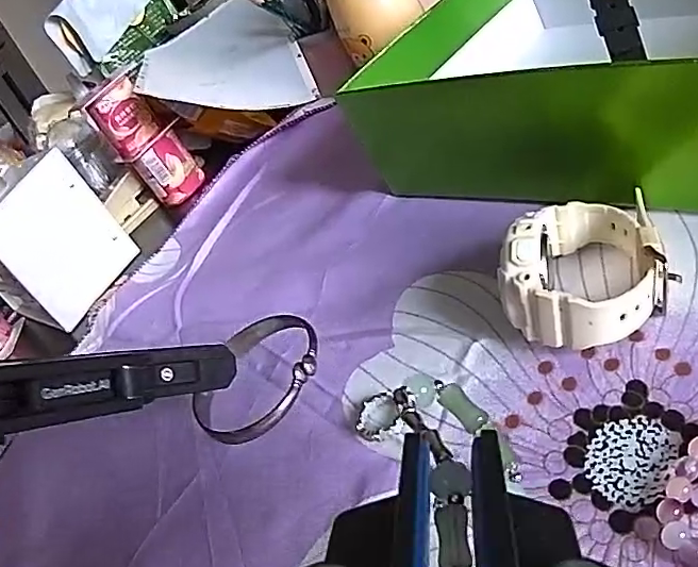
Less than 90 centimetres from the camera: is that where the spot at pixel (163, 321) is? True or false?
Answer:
True
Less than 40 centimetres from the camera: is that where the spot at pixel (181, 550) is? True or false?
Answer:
True
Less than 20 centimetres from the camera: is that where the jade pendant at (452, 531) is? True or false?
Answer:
True
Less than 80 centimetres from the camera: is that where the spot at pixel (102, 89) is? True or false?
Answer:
True
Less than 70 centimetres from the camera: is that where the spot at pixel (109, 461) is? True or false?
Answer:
True
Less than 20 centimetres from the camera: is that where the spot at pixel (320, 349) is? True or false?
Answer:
False
